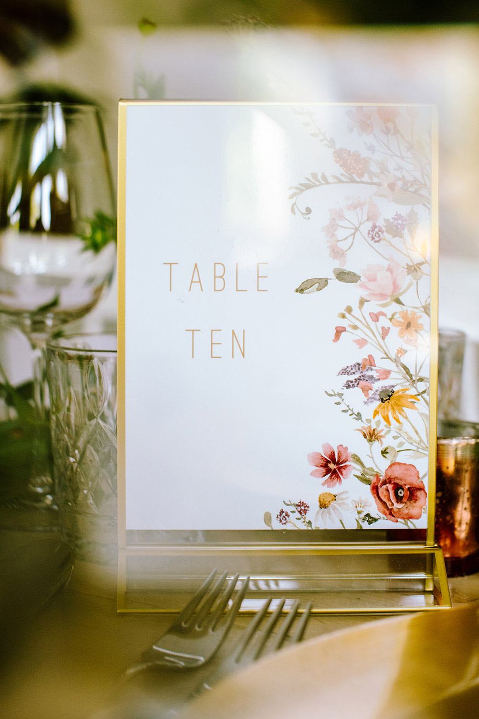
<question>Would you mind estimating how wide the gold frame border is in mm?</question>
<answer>133</answer>
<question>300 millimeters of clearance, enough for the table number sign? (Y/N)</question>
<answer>Y</answer>
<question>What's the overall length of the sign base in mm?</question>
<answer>137</answer>
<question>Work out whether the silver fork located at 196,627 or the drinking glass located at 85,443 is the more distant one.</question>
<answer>drinking glass</answer>
